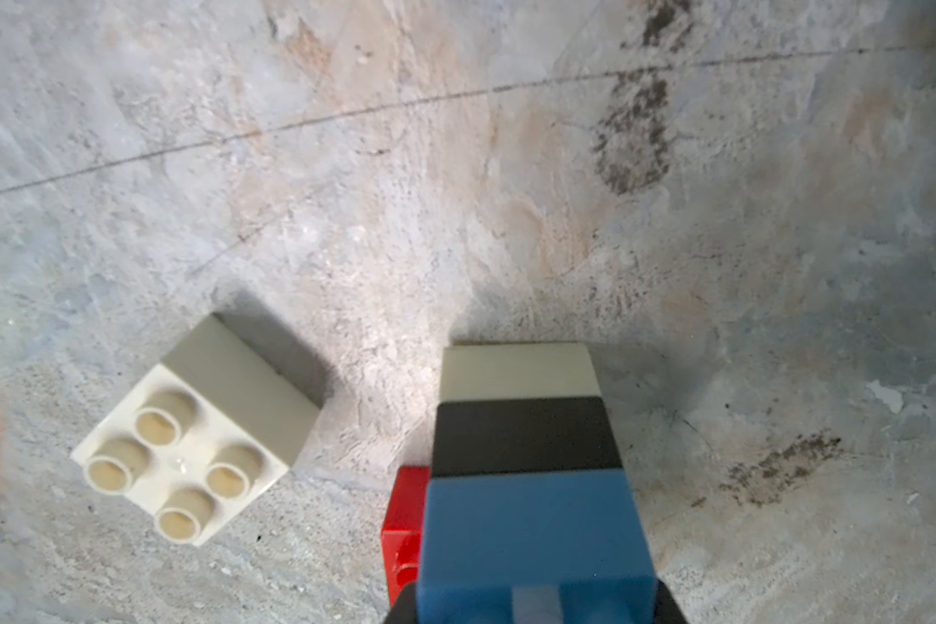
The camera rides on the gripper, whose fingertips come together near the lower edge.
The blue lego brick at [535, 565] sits 2.2 centimeters from the gripper's fingertips.
